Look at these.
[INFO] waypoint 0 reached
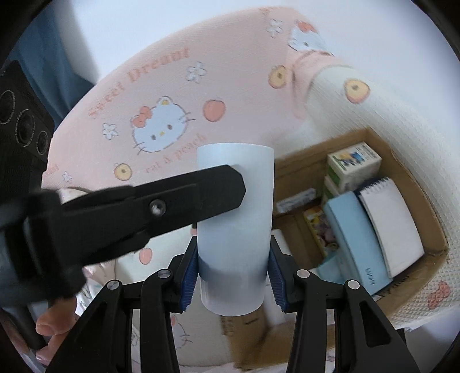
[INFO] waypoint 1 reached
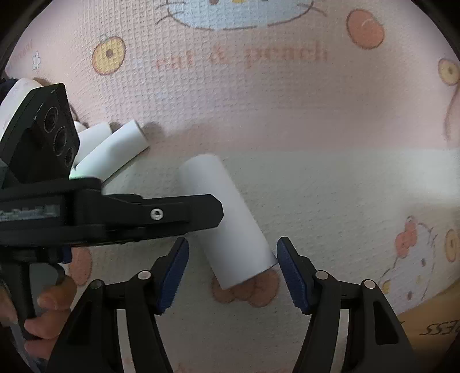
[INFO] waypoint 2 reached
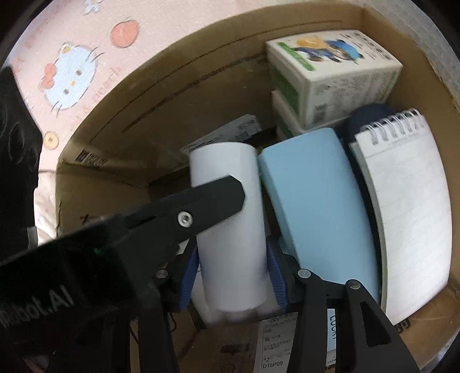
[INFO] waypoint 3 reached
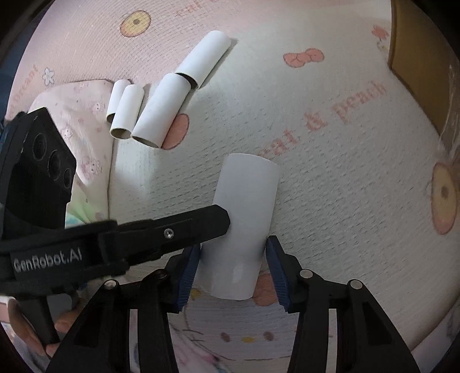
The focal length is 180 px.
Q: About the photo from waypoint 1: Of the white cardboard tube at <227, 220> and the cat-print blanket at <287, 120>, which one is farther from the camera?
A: The cat-print blanket
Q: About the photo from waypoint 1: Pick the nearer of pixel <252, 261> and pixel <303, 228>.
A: Pixel <252, 261>
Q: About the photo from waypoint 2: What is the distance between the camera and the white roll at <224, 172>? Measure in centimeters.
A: 10 cm
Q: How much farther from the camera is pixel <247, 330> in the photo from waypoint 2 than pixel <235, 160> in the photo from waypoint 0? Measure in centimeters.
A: 8 cm
